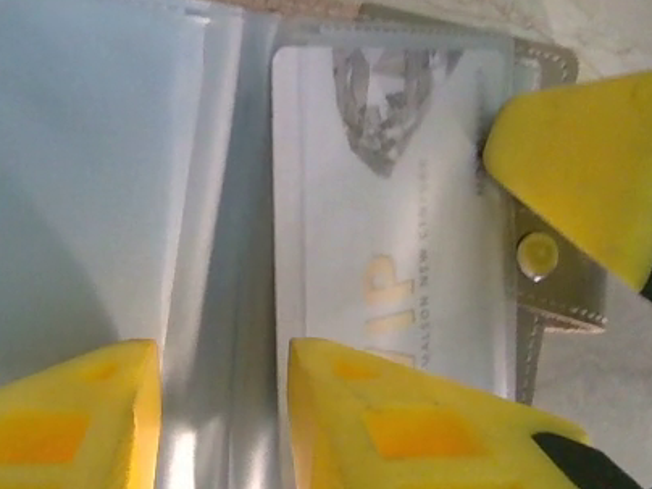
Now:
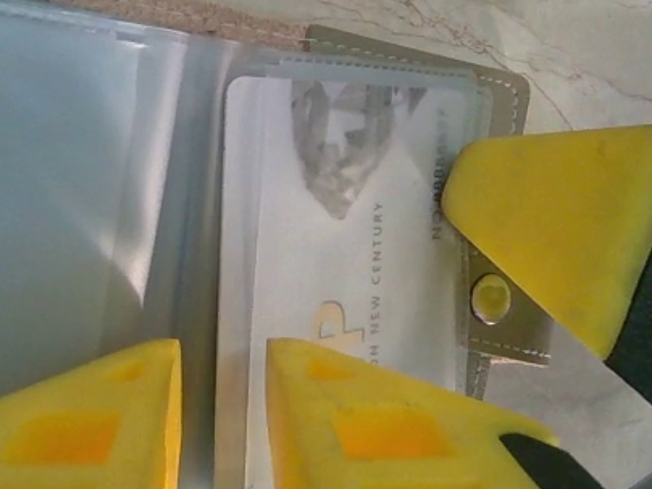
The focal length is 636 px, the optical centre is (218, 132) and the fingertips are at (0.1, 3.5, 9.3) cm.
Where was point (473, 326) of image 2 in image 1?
[521, 281]
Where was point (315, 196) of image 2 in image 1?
[360, 156]
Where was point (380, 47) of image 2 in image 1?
[427, 22]
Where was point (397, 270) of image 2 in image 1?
[443, 224]
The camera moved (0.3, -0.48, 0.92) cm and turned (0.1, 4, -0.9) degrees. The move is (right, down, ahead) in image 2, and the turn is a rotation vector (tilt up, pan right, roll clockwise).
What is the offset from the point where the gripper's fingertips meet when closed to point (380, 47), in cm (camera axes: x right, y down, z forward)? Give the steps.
Same point in image 1: (427, 22)
Lens distortion: small
With the camera's turn undone = (427, 22) rotated by (-0.1, -4, 0.9) degrees = (380, 28)
Parallax in y = 28 - 47 = -19 px
Pixels from centre = 28 - 132 = -104 px
Depth = (focal length * move down - pixels from centre * move ahead) / parallax = (636 * (-0.48) - (-104) * 0.92) / (-19) = (-305.28 - (-95.68)) / (-19) = -209.6 / (-19) = 11.0 cm
Right of the camera = (x - centre x) * depth / focal length = (380 - 218) * 11.0 / 636 = 2.8 cm
Down from the camera = (y - centre y) * depth / focal length = (47 - 132) * 11.0 / 636 = -1.5 cm
From the fingertips = (right, down, depth) - fingertips = (2.8, -1.5, 11.0) - (0.1, 3.5, 9.3) = (2.7, -5.0, 1.7) cm
Between the fingers? no
